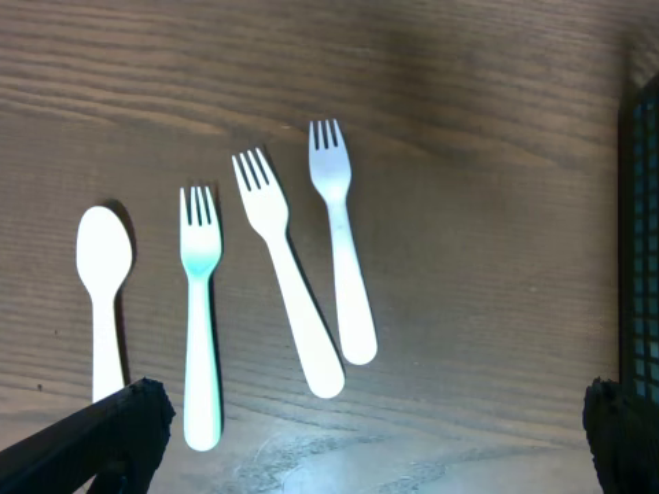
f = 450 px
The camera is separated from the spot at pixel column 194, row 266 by 29 cm.
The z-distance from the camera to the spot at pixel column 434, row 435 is 27 cm.
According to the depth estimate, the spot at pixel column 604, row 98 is 29 cm from the camera.
